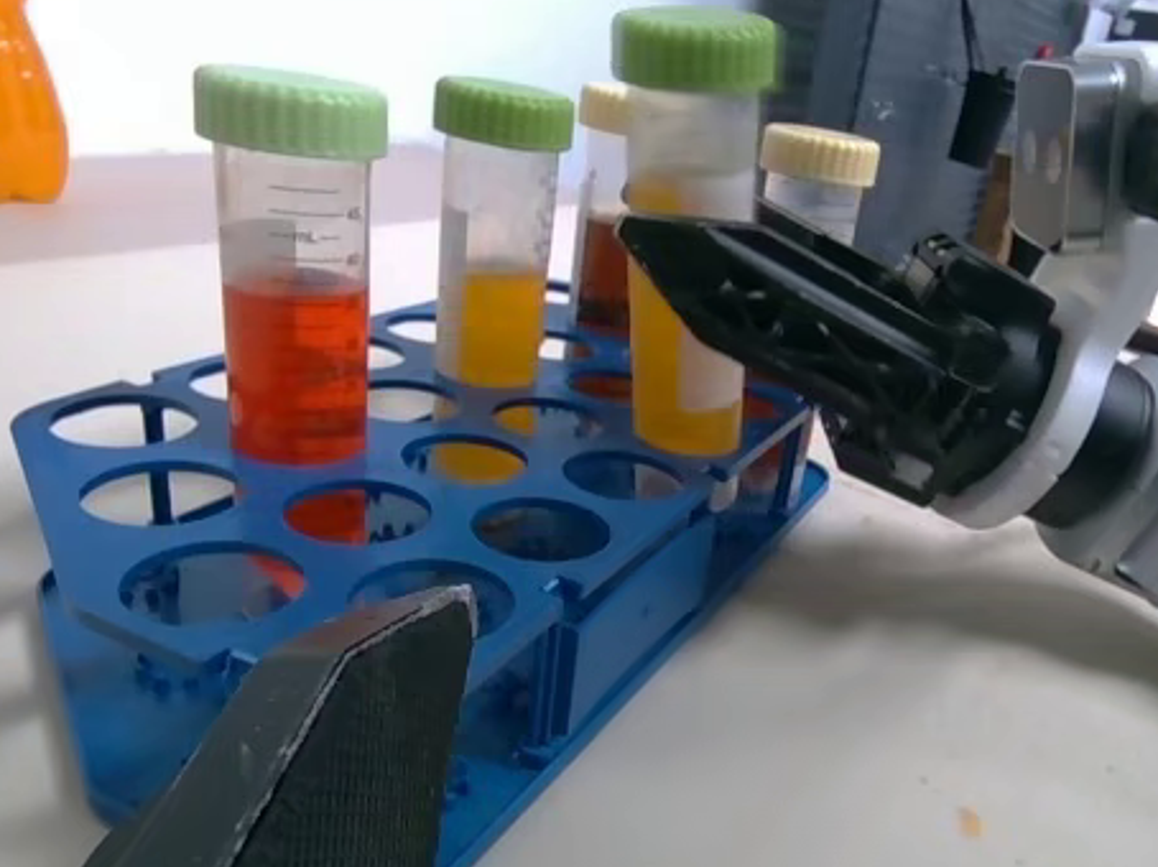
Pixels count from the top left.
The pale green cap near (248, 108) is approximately 1.4 cm in width.
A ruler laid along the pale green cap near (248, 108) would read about 3.5 cm.
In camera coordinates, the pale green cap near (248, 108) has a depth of 18.4 cm.
